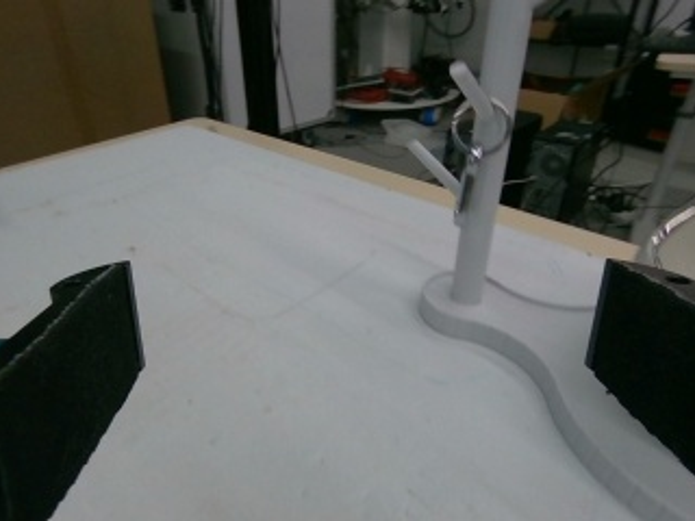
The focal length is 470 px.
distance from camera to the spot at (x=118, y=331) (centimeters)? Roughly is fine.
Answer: The spot at (x=118, y=331) has a depth from the camera of 8cm.
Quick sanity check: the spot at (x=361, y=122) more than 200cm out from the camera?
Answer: yes
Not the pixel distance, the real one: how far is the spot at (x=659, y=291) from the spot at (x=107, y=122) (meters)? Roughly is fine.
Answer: From the spot at (x=659, y=291) to the spot at (x=107, y=122) it is 2.26m.
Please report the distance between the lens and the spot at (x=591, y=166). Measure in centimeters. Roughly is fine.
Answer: The spot at (x=591, y=166) lies at roughly 174cm from the camera.
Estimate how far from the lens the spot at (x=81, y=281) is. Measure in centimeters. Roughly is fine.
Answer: The spot at (x=81, y=281) appears at a camera distance of 7cm.
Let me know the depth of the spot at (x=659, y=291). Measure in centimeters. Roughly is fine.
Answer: Measured from the camera, the spot at (x=659, y=291) is 8cm away.
